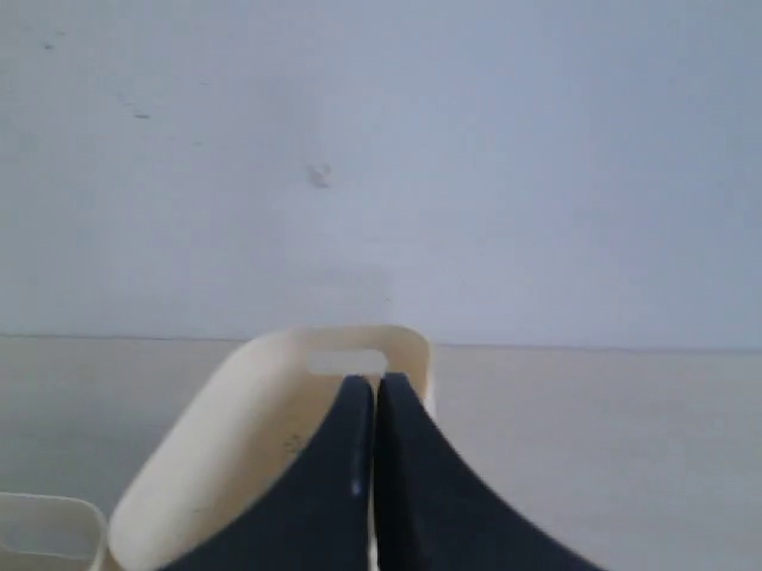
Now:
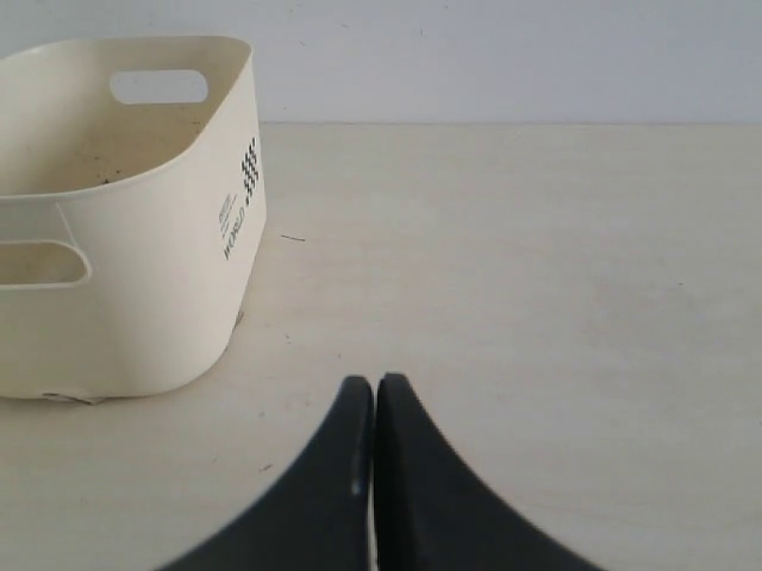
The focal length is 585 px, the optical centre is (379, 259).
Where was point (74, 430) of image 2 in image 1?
out of view
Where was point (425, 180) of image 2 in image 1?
[591, 426]
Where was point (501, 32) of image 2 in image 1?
[659, 268]
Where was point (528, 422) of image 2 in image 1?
out of view
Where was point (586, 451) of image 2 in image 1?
out of view
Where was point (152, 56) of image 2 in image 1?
[342, 340]
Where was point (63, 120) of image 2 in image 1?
[267, 393]
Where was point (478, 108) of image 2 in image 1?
[638, 332]
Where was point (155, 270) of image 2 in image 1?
out of view
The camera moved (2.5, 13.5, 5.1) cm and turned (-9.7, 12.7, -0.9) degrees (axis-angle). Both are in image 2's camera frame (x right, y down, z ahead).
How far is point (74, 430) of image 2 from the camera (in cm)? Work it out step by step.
Same point in image 1: out of view, so can't triangulate
Depth ~ 32.8 cm
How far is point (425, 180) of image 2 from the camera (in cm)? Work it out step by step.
Same point in image 1: (591, 426)
Lens distortion: small
With the camera's turn undone = (591, 426) rotated by (9.7, -12.7, 0.9) degrees = (447, 319)
Shift in y = 319 - 180 = 139 px
Pixels from centre = 319 - 259 = 60 px
Depth = (focal length * move down - pixels from centre * move ahead) / shift = (585 * 13.5 - 60 * 5.1) / 139 = (7897.5 - 306) / 139 = 7591.5 / 139 = 54.6 cm
